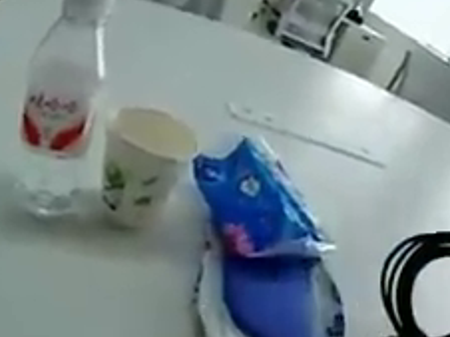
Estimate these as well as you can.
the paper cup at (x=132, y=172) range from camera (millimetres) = 290
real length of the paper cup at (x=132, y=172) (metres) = 0.09
